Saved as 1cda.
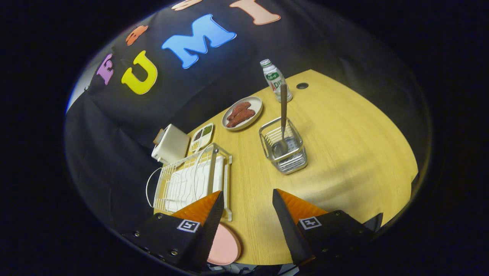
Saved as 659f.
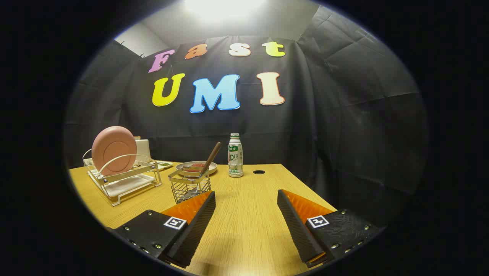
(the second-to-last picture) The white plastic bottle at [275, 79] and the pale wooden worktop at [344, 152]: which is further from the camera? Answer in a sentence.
Of the white plastic bottle at [275, 79] and the pale wooden worktop at [344, 152], the camera is farther from the white plastic bottle.
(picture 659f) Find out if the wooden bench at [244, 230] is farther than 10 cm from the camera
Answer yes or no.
Yes.
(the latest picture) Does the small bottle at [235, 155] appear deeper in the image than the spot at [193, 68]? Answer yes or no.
No.
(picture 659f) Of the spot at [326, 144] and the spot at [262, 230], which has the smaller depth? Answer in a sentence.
Between the spot at [262, 230] and the spot at [326, 144], the nearer to the camera turns out to be the spot at [262, 230].
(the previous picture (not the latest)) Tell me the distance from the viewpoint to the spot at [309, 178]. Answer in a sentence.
Measured from the camera, the spot at [309, 178] is 24.1 cm away.
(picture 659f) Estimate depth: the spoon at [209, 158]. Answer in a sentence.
The spoon at [209, 158] sits 31.6 cm from the camera.
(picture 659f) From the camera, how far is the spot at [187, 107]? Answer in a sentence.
The camera is separated from the spot at [187, 107] by 74.9 cm.
